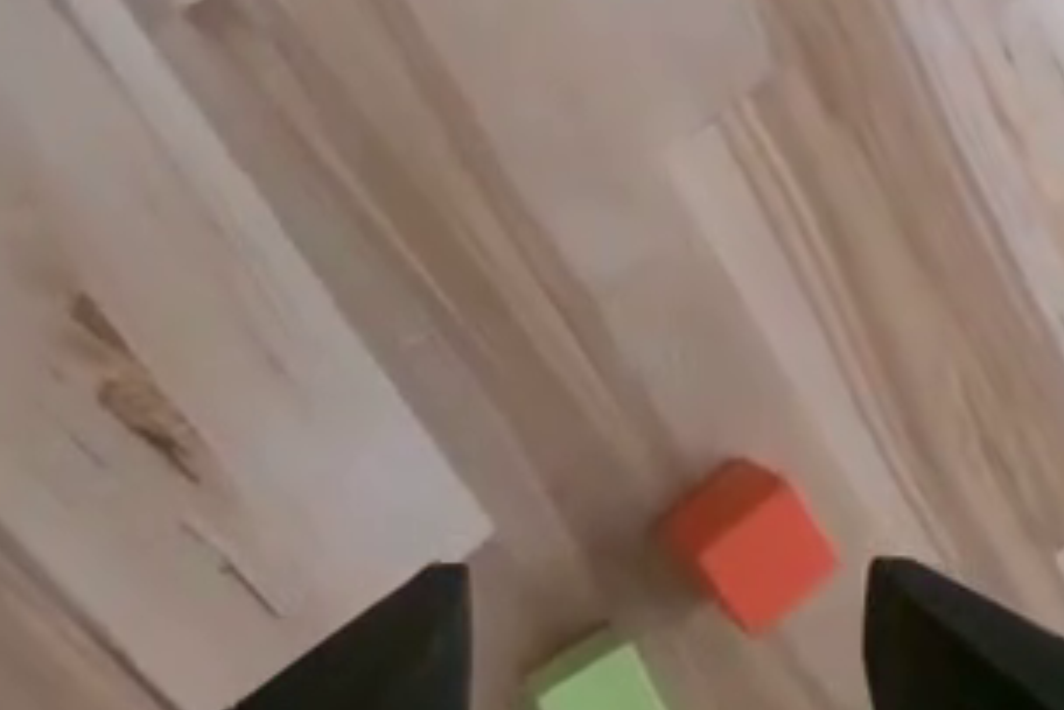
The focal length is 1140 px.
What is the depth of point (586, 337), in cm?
29.2
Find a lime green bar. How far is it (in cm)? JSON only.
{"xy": [596, 694], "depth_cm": 29.3}
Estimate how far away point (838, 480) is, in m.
0.320
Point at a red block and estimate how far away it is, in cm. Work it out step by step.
Pixel: (743, 536)
Opposite edges: (696, 486), (807, 597)
Size in the image = sqrt((807 - 696)^2 + (597 - 486)^2) = 157 px
True size ≈ 4.0 cm
Depth = focal length * true size / size in the image = 1140 * 4.0 / 157 = 29.0 cm
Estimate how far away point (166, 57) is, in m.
0.253
